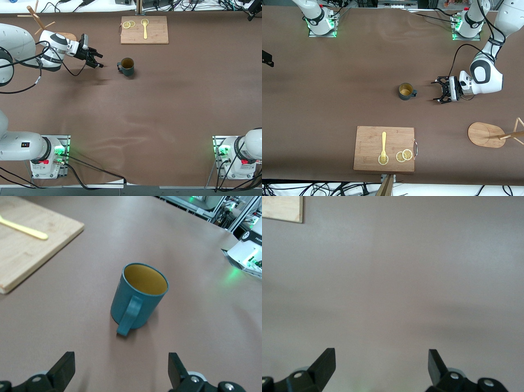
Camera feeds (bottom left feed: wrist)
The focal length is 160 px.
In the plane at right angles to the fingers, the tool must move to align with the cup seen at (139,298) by 21mm right and 52mm up.
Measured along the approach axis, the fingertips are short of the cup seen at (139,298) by 74mm.
